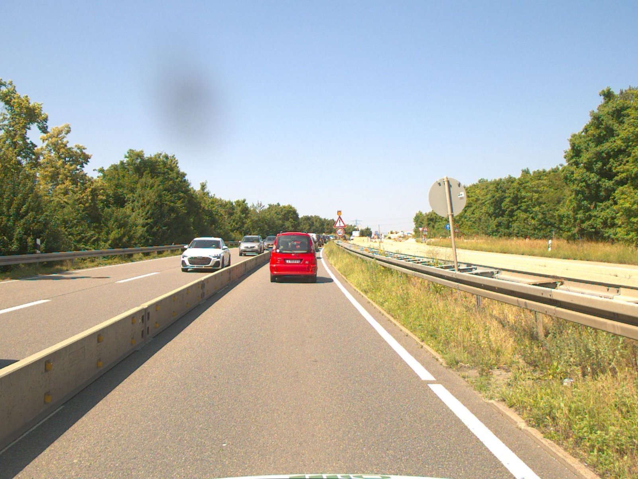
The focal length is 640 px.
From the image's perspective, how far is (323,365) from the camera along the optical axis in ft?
25.4

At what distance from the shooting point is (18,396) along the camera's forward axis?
4.70 m

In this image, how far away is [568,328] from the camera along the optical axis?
7.66 metres

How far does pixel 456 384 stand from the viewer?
6.92 metres

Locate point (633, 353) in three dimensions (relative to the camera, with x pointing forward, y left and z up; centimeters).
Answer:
(699, -337, -117)

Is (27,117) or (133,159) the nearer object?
(27,117)

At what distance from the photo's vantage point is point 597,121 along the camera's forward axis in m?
45.8

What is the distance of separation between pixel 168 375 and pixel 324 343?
9.22ft

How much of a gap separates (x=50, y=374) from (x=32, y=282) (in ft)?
57.4

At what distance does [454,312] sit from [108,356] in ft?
19.3

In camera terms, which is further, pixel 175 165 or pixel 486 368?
pixel 175 165

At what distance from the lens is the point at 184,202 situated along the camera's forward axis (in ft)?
203

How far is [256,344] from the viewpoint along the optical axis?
9.26m

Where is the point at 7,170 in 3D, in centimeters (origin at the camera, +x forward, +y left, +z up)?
(3486, 1703, 360)

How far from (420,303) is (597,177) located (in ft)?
127

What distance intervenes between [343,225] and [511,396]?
52809 mm

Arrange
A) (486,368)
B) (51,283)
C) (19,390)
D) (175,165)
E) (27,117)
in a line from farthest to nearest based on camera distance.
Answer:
(175,165) > (27,117) > (51,283) > (486,368) > (19,390)

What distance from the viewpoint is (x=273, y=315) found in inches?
503

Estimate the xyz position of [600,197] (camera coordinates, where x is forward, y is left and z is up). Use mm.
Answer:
(49620, -21503, 3040)

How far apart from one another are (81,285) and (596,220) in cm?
3787

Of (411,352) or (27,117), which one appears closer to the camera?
(411,352)

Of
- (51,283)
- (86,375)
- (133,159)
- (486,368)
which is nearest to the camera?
(86,375)

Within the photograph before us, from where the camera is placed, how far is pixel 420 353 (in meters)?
8.69
